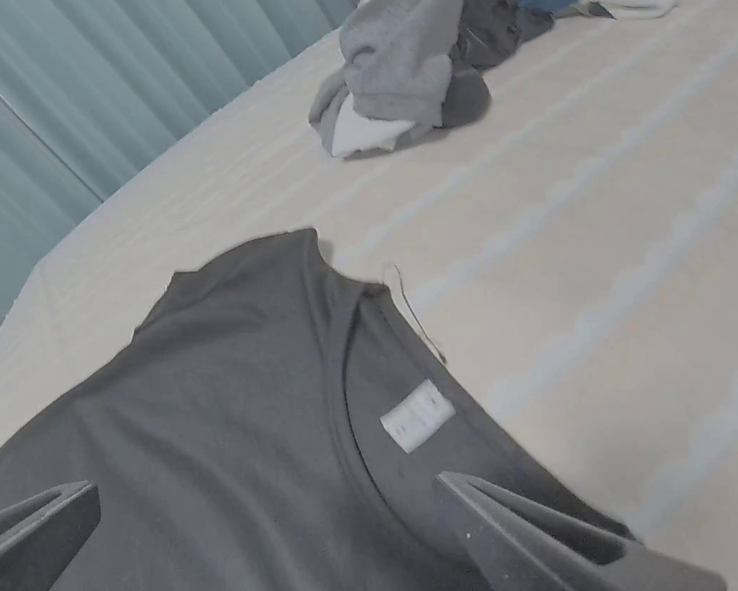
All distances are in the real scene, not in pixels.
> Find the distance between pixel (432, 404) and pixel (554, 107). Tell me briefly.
Approximately 11.1 in.
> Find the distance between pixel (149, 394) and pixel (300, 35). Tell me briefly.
Approximately 58.5 in.
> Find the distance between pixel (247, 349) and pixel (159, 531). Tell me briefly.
Approximately 5.4 in.
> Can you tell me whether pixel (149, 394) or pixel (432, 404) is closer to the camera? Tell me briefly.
It's pixel (432, 404).
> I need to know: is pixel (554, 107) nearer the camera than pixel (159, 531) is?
No.
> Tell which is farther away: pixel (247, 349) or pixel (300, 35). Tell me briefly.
Pixel (300, 35).
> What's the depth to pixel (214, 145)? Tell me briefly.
Looks like 28.4 in.
